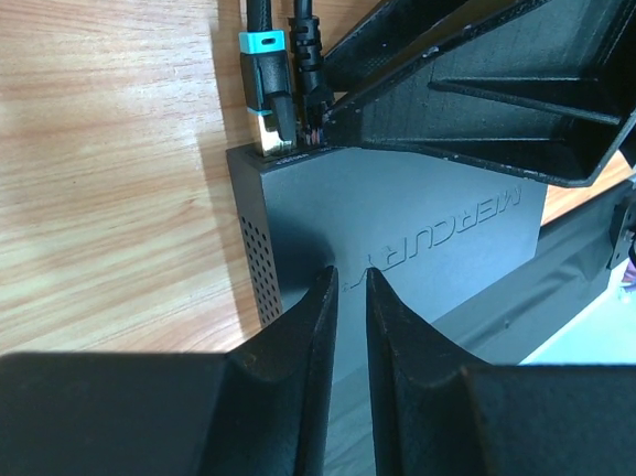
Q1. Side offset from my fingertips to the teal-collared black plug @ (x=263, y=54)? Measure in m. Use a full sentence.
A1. The left-right offset of the teal-collared black plug @ (x=263, y=54) with respect to the end effector is 0.023 m to the left.

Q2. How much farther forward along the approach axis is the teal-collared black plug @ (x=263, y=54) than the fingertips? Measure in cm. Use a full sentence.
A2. Counting only the direction the gripper points, the teal-collared black plug @ (x=263, y=54) is ahead of the jaw tips by 2.8 cm.

